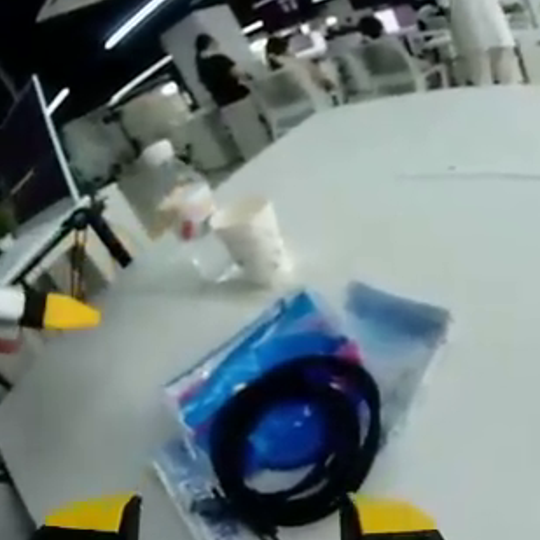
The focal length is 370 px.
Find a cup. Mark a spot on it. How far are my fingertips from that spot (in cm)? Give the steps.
Where the fingertips would meet: at (260, 475), depth ≈ 12.8 cm
Cup: at (245, 226), depth ≈ 33.4 cm
Ahead = object depth − fingertip depth = 33.4 − 12.8 = 20.6 cm
Right of the fingertips ≈ 0.3 cm
Down from the fingertips ≈ -14.5 cm
Straight-line distance = √(ahead² + right² + down²) = √(20.6² + 0.3² + (-14.5)²) = 25.2 cm
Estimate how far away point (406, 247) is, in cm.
32.3
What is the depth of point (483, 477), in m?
0.15
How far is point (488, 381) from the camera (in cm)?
18.8
